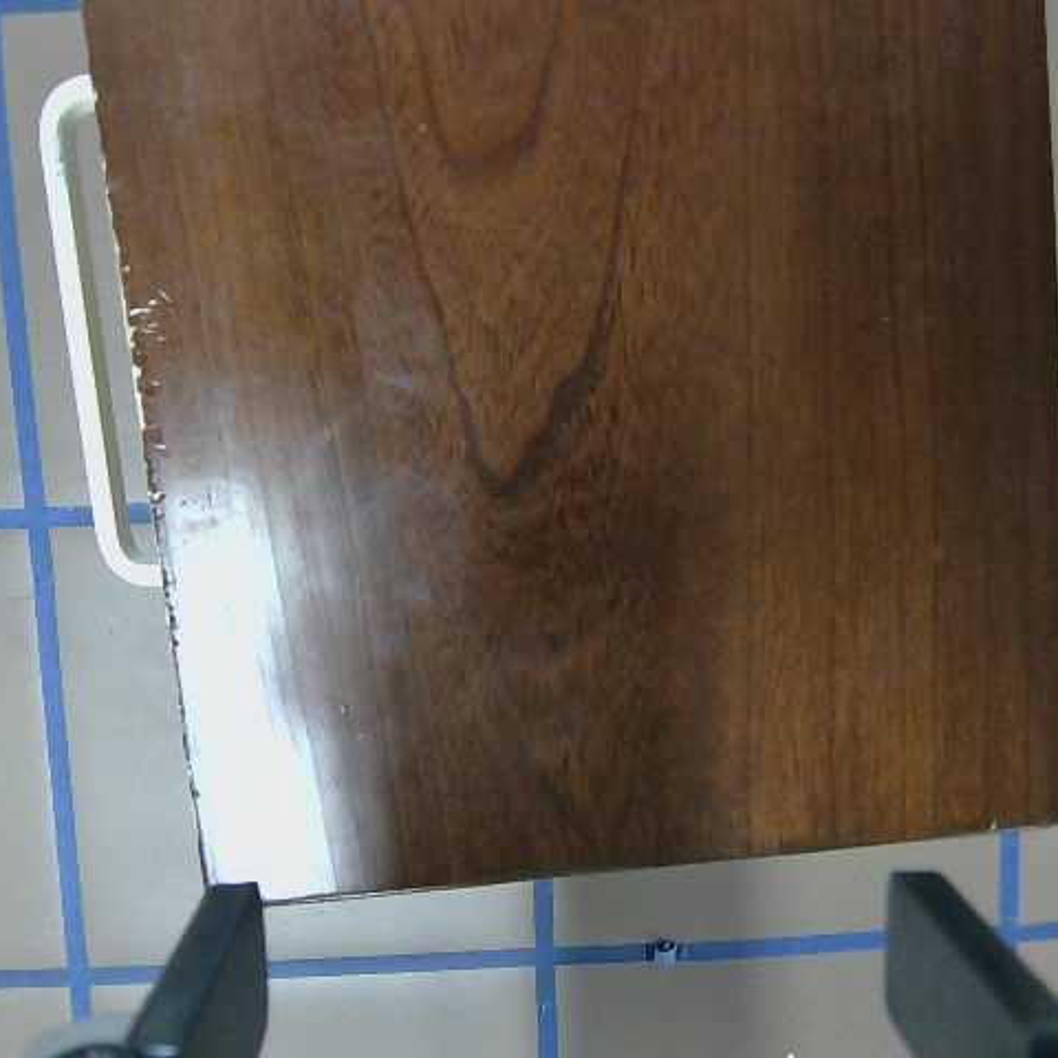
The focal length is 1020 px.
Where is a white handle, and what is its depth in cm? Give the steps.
Pixel: (69, 109)
Endpoints: (61, 85), (130, 583)
Apparent size = √((130 − 61)² + (583 − 85)²) = 503 px
True size ≈ 16.4 cm
Distance from the camera = focal length × true size ÷ apparent size = 1020 × 16.4 ÷ 503 = 33.3 cm
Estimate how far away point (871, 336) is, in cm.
28.8
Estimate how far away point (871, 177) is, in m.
0.283
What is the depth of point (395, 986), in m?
0.535
